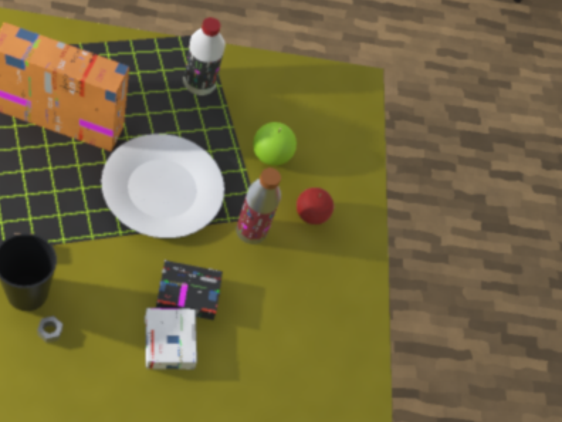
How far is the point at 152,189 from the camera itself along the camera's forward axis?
1503 millimetres

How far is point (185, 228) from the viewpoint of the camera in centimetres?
146.6

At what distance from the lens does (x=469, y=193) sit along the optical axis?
2.652 m

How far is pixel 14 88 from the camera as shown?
1462 mm

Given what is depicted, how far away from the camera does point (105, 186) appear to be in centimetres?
147.3

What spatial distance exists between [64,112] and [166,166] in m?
0.187

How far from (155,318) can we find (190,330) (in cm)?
5.5

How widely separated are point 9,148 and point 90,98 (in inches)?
6.87

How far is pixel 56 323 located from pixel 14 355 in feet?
0.246

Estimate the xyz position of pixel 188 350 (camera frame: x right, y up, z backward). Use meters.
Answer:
(-0.136, -0.204, -1.344)

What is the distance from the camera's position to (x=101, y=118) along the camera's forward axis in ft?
4.800

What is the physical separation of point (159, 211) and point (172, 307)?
0.179 meters

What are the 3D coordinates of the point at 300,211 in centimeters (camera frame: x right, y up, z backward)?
(3.1, 0.0, -150.7)

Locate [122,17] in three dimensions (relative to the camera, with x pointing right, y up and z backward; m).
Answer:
(-0.465, 0.567, -2.729)

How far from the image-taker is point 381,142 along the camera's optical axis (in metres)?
1.657

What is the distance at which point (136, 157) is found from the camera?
152.3cm

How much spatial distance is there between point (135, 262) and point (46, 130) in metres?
0.284

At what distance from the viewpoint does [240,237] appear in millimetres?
1491
